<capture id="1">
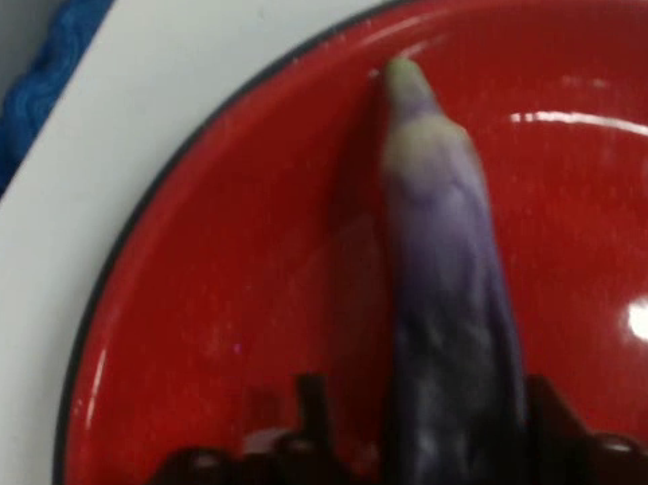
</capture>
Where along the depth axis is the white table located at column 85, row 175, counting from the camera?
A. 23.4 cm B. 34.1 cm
A. 23.4 cm

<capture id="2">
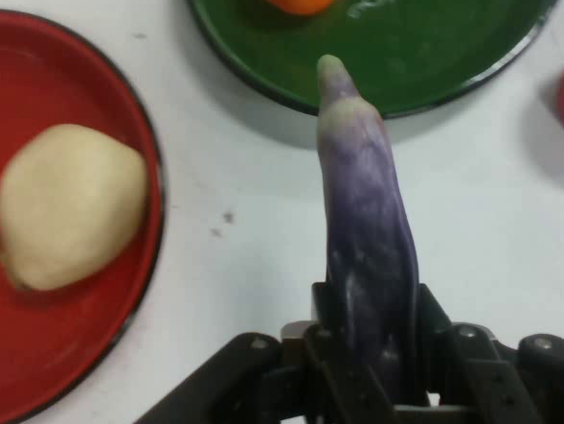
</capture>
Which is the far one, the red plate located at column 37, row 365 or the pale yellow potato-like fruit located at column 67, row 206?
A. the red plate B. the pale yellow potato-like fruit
A. the red plate

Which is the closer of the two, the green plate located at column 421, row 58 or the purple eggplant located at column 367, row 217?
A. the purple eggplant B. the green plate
A. the purple eggplant

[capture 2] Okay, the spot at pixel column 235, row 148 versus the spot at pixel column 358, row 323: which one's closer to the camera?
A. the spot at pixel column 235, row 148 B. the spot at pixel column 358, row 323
B. the spot at pixel column 358, row 323

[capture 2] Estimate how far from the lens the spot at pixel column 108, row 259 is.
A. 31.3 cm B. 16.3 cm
A. 31.3 cm

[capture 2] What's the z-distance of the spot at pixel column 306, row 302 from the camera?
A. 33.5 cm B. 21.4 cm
A. 33.5 cm

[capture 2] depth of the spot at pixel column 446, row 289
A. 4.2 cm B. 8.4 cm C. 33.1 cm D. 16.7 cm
C. 33.1 cm

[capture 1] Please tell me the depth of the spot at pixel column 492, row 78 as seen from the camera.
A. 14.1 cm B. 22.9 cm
B. 22.9 cm

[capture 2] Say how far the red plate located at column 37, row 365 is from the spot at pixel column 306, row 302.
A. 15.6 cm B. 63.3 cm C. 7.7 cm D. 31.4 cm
A. 15.6 cm

